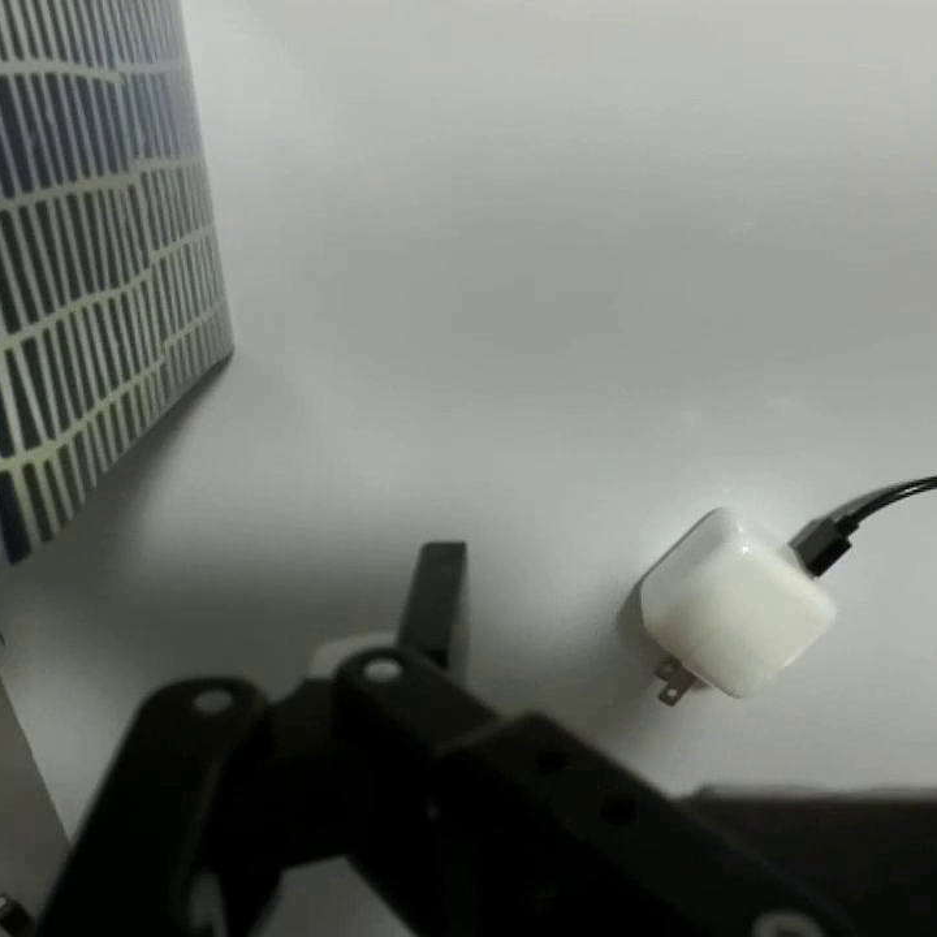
Question: Quick check: width of the white charger block at pixel (738, 609)?
Answer: Looks like 5.0 cm.

Question: Checking: how far is the white charger block at pixel (738, 609) from my camera right now?
Answer: Somewhere near 28.7 cm.

